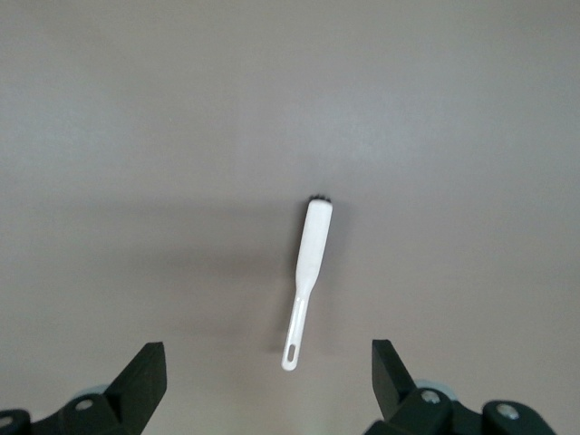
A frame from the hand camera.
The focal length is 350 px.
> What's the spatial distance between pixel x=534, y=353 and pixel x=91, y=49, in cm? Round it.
94 centimetres.
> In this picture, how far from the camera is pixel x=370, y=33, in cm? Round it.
55 centimetres.
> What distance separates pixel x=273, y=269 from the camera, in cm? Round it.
62 centimetres.
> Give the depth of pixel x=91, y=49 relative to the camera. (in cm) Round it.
57 centimetres.
